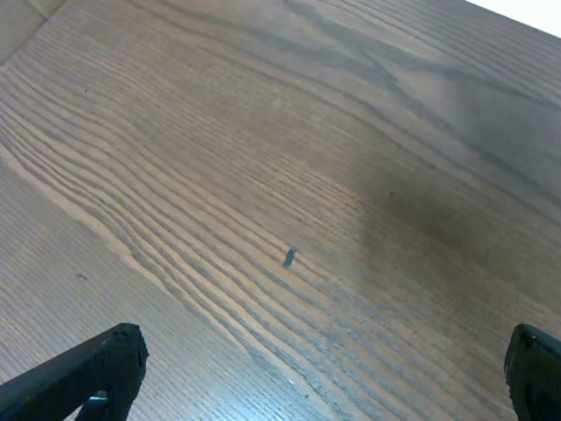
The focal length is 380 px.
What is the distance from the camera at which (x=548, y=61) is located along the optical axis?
29.9cm

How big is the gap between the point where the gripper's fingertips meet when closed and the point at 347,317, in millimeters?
181

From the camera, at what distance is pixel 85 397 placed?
7.9cm

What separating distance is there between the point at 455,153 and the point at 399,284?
0.376 ft

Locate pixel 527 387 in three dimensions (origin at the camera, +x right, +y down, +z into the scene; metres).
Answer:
(0.057, 0.041, 0.081)

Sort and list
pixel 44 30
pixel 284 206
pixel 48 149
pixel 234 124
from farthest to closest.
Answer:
pixel 44 30 → pixel 48 149 → pixel 234 124 → pixel 284 206

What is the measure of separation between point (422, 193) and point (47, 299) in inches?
12.06

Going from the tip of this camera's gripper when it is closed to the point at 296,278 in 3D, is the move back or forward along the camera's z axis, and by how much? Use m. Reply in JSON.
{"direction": "forward", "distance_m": 0.188}

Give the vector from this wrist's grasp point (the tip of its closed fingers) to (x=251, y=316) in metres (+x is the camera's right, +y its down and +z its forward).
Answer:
(-0.029, 0.043, 0.186)

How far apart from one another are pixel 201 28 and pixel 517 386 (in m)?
0.391

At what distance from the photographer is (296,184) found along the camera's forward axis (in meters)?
0.307

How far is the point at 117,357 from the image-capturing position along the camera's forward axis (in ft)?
0.293

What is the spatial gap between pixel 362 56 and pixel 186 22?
7.13 inches

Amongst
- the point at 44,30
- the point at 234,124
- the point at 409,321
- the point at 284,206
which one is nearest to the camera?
the point at 409,321

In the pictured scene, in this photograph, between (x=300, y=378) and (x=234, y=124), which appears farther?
(x=234, y=124)

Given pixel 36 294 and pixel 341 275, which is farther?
pixel 36 294

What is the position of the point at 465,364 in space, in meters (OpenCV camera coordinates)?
(0.124, 0.103, 0.242)

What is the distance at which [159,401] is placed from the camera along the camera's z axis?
27.5 cm

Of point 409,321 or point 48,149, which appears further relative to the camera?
point 48,149

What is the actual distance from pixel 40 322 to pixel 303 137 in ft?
0.830

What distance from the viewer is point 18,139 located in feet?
1.231

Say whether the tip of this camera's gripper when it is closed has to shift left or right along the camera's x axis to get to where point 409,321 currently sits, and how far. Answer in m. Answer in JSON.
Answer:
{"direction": "right", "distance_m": 0.082}

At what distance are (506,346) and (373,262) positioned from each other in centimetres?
10.5

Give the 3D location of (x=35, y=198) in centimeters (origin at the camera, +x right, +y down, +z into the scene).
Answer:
(-21.1, -1.1, 35.0)

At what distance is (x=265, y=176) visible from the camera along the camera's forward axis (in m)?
0.315

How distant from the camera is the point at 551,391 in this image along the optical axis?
0.074m

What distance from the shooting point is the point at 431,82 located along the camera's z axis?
0.314 metres
